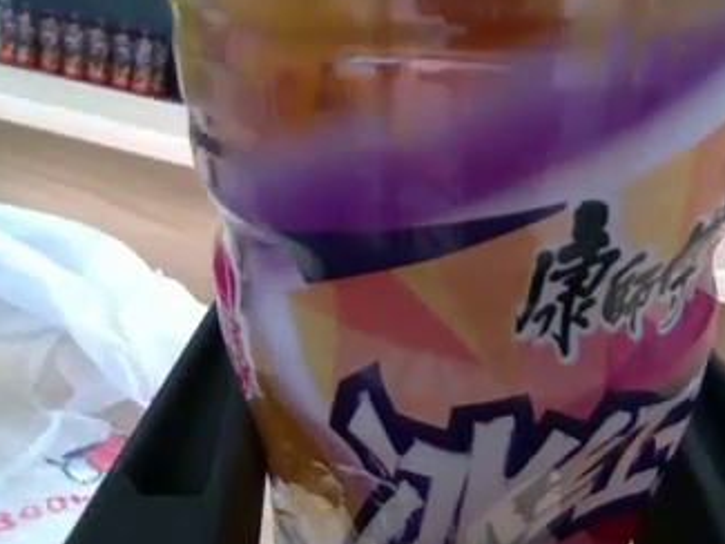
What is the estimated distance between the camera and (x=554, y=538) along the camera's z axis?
0.080 metres

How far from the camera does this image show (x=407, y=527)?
79 millimetres

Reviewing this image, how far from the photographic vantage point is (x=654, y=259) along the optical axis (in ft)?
0.215

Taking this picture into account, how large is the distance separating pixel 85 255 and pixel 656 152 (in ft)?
1.385

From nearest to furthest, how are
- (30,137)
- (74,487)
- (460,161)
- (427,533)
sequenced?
(460,161), (427,533), (74,487), (30,137)

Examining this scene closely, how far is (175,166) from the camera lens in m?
0.609

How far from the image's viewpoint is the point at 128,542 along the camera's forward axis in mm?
72

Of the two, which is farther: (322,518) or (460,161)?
(322,518)

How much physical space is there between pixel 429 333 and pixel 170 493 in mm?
39

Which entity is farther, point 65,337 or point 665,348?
point 65,337

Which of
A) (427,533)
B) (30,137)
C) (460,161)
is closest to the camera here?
(460,161)

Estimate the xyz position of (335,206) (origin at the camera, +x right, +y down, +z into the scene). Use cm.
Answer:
(-0.2, -0.6, 6.3)

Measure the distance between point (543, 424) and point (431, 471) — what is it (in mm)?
12

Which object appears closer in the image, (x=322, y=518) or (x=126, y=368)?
(x=322, y=518)

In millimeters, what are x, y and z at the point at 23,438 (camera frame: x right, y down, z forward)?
(-196, 97, 423)

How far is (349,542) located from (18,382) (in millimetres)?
428

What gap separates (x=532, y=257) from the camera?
0.206 ft

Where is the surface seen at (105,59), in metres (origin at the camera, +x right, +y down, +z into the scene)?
(-0.662, -0.550, 1.926)

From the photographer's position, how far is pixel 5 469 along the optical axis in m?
0.401

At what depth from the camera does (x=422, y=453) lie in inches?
2.90

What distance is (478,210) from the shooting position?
0.199 ft

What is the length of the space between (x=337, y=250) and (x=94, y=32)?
6.762 ft
